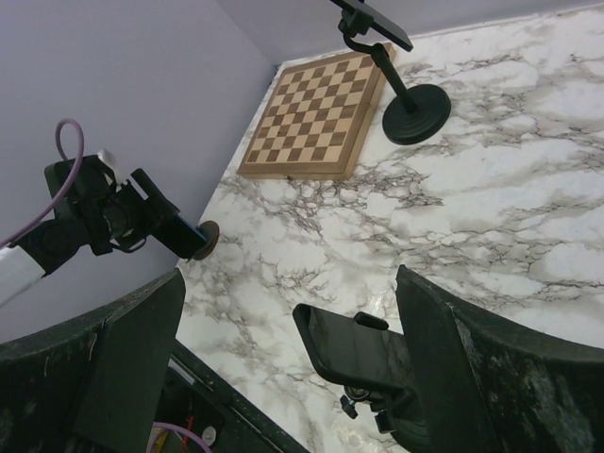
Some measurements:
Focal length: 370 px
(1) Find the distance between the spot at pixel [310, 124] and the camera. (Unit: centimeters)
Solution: 73.1 cm.
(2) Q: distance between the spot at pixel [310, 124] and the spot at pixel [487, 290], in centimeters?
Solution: 45.5 cm.
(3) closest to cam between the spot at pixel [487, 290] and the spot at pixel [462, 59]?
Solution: The spot at pixel [487, 290].
